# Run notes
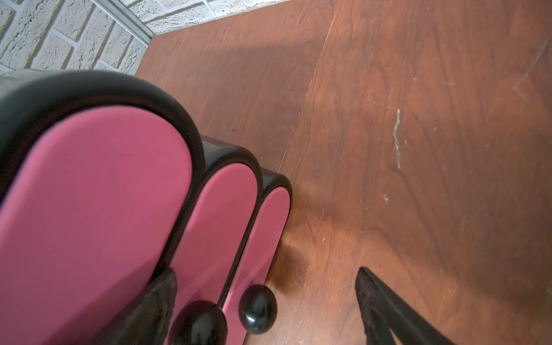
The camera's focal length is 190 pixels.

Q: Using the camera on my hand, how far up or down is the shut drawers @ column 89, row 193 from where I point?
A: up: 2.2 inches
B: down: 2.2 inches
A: A: up: 2.2 inches
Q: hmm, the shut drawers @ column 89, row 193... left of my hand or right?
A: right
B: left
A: B: left
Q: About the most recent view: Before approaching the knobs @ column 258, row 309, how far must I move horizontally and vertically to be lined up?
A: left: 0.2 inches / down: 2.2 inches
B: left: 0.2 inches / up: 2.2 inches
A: A: left: 0.2 inches / down: 2.2 inches
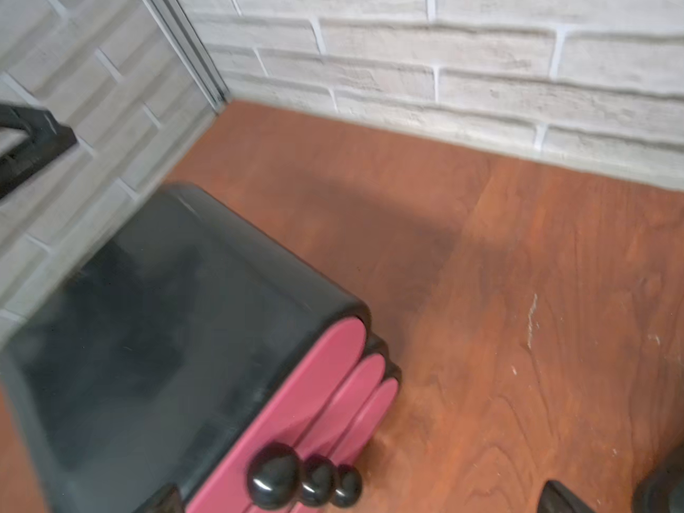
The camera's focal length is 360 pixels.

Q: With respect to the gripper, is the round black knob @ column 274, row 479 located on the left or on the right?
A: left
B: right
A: A: left
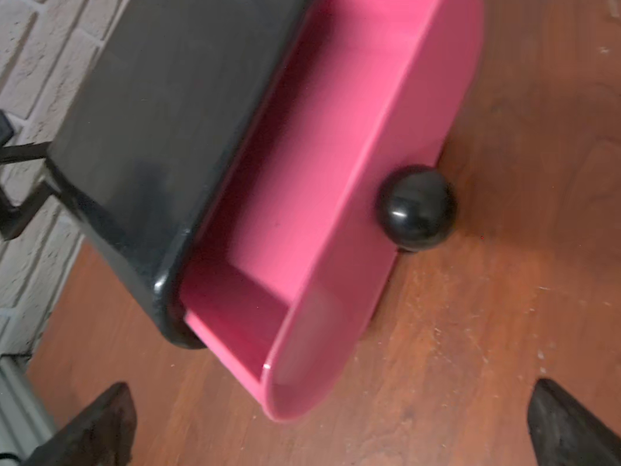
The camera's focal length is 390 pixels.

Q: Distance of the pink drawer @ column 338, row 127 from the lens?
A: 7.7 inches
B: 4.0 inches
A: A: 7.7 inches
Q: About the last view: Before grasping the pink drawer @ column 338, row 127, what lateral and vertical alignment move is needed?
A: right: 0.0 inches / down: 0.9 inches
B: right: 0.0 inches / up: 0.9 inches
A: B: right: 0.0 inches / up: 0.9 inches
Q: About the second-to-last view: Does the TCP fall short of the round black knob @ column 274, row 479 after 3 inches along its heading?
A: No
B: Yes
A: A: No
